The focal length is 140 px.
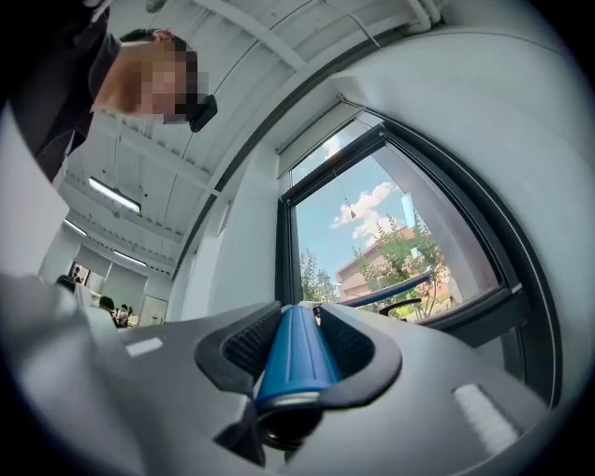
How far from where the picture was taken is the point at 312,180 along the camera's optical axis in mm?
749

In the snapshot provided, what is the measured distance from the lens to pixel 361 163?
683mm

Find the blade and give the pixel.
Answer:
(392, 291)

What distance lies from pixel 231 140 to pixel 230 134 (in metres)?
0.080

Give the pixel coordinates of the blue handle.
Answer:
(298,351)

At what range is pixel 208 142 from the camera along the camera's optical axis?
4.392 feet

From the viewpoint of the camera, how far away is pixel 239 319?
0.063 metres

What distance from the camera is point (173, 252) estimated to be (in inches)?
117.45

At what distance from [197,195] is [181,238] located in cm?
148.1

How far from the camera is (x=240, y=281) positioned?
0.493m

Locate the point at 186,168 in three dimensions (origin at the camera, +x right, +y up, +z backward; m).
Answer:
(-1.435, 0.883, -1.448)

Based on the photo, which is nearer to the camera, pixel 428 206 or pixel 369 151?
pixel 428 206

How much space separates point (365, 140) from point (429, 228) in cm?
49.6

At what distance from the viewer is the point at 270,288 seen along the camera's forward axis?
565 millimetres

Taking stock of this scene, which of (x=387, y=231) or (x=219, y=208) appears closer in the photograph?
(x=387, y=231)

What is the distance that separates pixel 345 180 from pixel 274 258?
0.575m

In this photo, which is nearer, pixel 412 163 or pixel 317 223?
pixel 412 163

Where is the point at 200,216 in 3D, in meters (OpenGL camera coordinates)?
(-1.664, 0.363, -2.153)

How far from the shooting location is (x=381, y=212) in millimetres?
564
